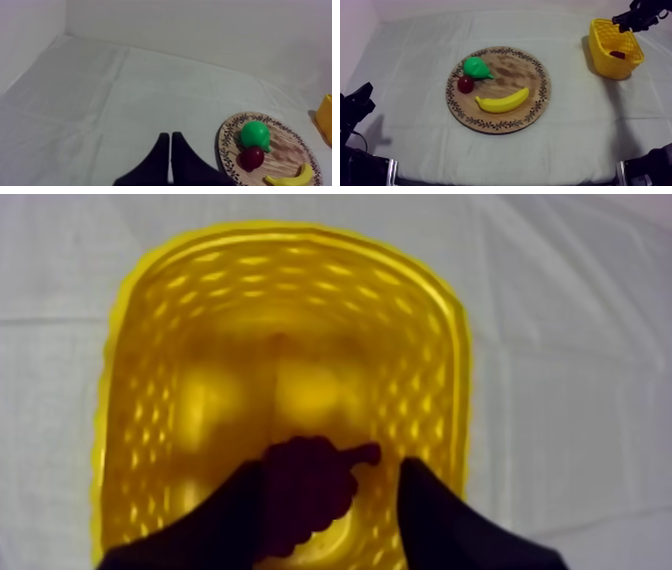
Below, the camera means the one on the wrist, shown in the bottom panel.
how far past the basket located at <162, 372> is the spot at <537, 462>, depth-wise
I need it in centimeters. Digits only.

9

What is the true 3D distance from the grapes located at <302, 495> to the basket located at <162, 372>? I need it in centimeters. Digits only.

11

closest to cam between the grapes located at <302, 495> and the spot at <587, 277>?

grapes located at <302, 495>

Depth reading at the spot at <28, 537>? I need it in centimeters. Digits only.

23

